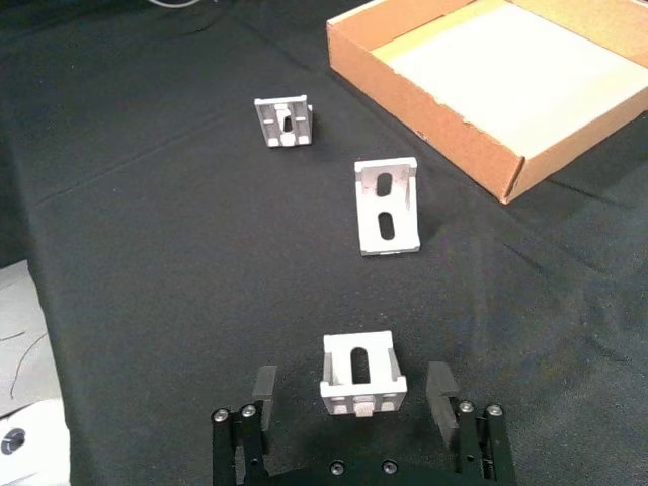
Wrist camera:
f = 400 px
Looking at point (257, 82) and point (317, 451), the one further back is point (257, 82).
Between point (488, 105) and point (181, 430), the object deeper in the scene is point (488, 105).
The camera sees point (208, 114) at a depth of 0.329 metres.
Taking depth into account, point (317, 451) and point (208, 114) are 0.266 metres apart.
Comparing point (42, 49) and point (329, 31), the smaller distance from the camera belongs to point (329, 31).
